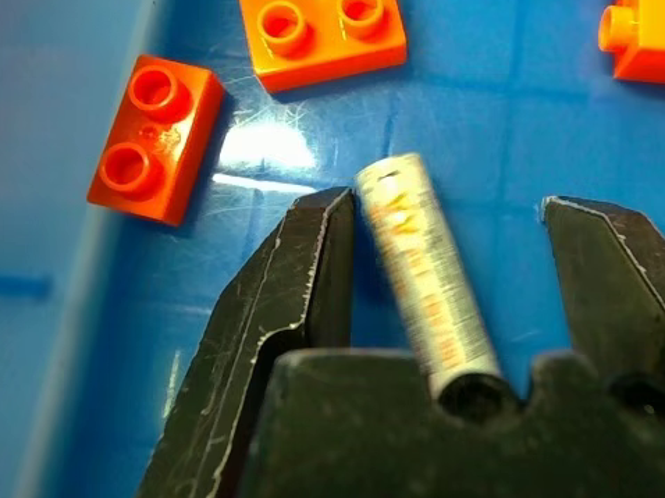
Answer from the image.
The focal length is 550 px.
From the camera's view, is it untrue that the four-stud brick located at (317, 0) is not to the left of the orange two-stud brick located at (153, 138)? no
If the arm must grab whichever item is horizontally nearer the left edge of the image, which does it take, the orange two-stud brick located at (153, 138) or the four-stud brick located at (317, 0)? the orange two-stud brick
